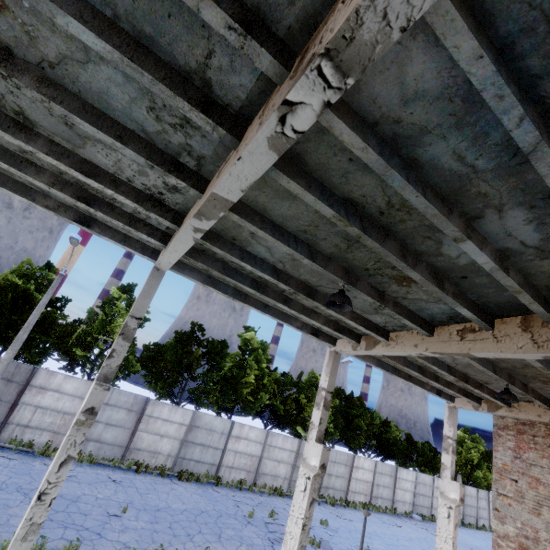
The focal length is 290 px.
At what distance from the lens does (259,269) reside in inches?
246

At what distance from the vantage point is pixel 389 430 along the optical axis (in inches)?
1305

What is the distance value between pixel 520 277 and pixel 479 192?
6.54 feet

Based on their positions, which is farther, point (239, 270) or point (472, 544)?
point (472, 544)

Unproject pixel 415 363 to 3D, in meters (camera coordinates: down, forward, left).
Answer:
(3.00, 9.81, -4.74)

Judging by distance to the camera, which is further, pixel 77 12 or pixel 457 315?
pixel 457 315

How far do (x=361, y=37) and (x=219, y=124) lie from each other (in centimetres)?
196

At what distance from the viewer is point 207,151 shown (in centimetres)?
414

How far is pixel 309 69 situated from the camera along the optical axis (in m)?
2.10

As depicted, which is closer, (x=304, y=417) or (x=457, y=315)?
(x=457, y=315)

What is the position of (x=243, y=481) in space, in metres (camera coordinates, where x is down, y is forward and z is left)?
(14.20, 19.92, 2.15)

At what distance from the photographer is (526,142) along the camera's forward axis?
2683 millimetres

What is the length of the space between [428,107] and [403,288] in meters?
3.73

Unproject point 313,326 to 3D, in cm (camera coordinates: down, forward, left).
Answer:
(163, 920, -122)

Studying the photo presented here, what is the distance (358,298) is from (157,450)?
17453mm

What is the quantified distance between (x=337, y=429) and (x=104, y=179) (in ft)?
99.4

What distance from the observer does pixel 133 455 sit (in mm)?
17072

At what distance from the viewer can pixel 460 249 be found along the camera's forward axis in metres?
4.52

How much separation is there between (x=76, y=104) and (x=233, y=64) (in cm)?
226

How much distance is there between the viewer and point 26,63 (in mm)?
3666

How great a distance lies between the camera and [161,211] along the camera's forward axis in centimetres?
542

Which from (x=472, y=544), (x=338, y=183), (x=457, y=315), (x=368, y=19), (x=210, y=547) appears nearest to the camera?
(x=368, y=19)

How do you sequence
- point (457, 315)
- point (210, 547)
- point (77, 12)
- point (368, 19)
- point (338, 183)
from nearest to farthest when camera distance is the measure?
point (368, 19), point (77, 12), point (338, 183), point (457, 315), point (210, 547)
